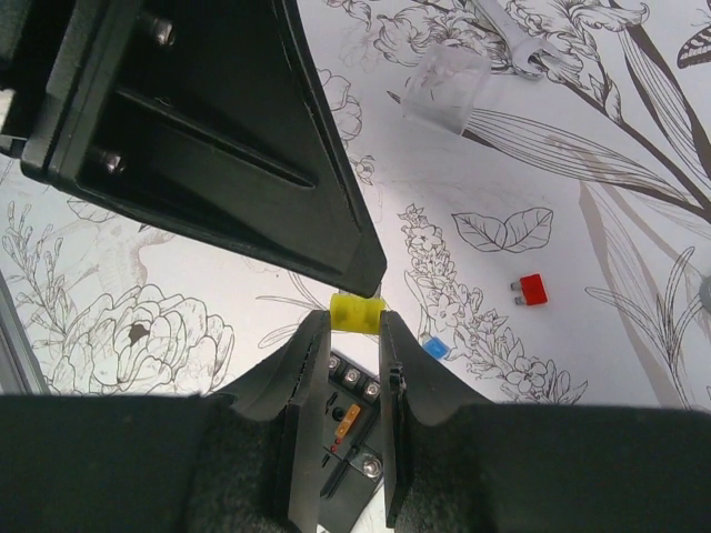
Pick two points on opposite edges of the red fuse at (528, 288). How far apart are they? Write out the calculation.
Real span ≈ 1.8 cm
Edges: (525, 276), (532, 304)
Span in pixels = √((532 − 525)² + (304 − 276)²) = 29 px
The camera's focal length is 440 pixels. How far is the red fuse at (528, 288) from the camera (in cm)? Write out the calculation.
Depth = focal length × real span ÷ span in pixels = 440 × 1.8 ÷ 29 = 27.3 cm
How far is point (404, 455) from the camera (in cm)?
6.1
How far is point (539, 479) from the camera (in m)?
0.03
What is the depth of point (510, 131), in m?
0.32
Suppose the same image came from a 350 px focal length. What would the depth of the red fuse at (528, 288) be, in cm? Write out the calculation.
Depth = focal length × real span ÷ span in pixels = 350 × 1.8 ÷ 29 = 21.7 cm
